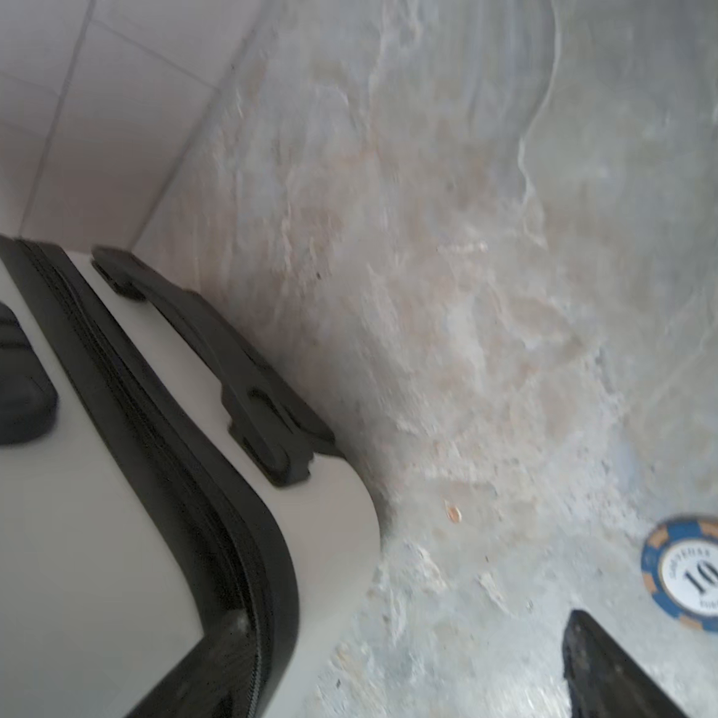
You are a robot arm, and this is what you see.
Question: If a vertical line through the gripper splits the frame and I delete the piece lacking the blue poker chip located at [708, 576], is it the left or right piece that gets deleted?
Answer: left

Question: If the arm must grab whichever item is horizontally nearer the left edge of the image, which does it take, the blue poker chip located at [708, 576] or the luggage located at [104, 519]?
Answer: the luggage

